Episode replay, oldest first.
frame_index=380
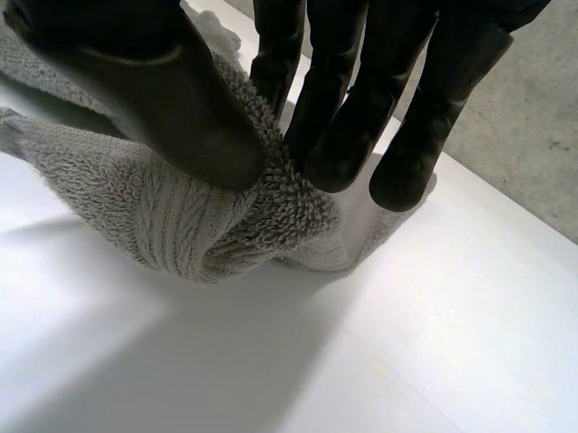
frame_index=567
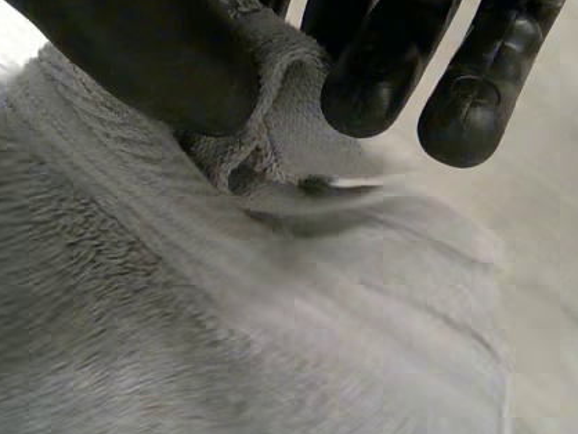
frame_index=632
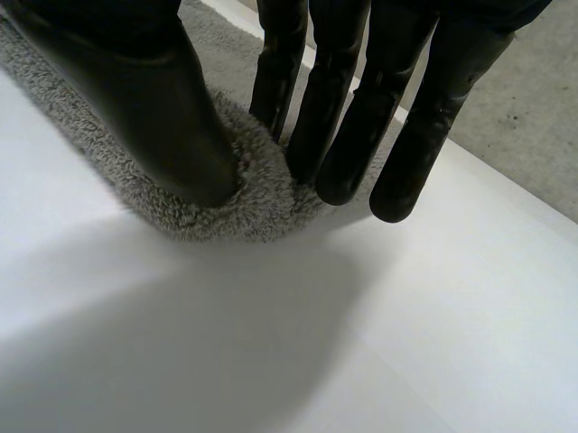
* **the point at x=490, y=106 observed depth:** 55.3 cm
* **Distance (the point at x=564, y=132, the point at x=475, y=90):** 13.7 cm
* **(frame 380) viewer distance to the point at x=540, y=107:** 55.8 cm
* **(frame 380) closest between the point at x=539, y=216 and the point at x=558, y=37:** The point at x=558, y=37
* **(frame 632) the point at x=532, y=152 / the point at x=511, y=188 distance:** 7.7 cm
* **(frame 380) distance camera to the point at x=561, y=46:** 52.3 cm
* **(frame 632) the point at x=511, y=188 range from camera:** 51.1 cm
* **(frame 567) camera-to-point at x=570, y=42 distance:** 54.2 cm
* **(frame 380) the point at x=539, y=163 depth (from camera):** 58.2 cm
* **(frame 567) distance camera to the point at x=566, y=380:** 52.2 cm
